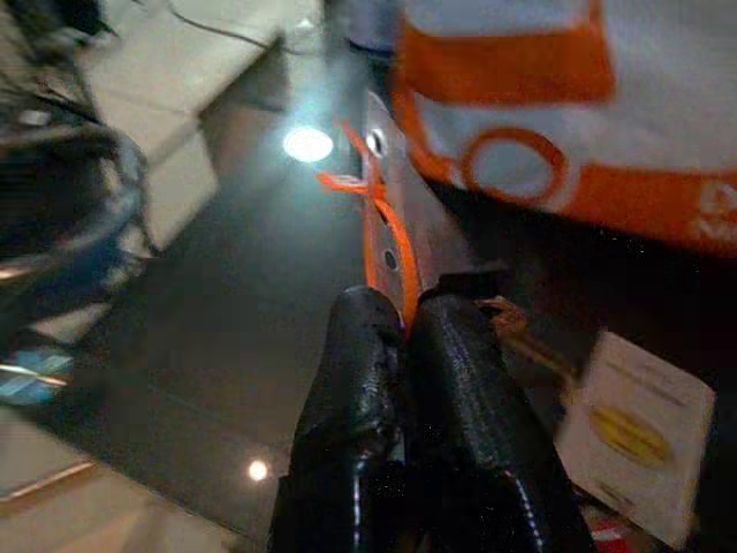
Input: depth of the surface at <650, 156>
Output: Around 20.4 centimeters.
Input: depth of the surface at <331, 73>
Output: Around 36.4 centimeters.
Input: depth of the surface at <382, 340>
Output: Around 7.3 centimeters.
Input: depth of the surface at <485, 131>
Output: Around 23.5 centimeters.
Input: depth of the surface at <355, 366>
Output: Around 6.7 centimeters.
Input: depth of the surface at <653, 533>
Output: Around 16.7 centimeters.
